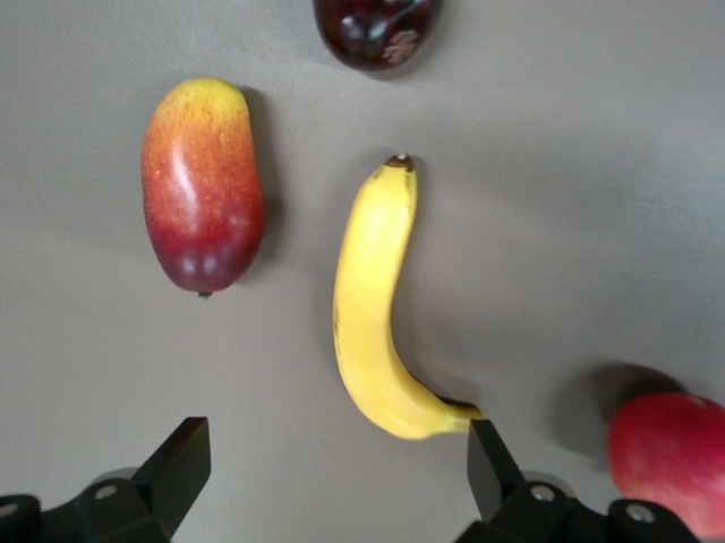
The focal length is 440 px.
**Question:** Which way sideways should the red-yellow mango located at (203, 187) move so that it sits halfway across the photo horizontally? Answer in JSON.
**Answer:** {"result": "right"}

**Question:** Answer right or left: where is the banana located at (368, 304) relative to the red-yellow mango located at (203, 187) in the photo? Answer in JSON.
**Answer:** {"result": "right"}

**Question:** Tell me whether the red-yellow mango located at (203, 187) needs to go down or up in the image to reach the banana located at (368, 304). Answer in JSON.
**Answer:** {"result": "down"}

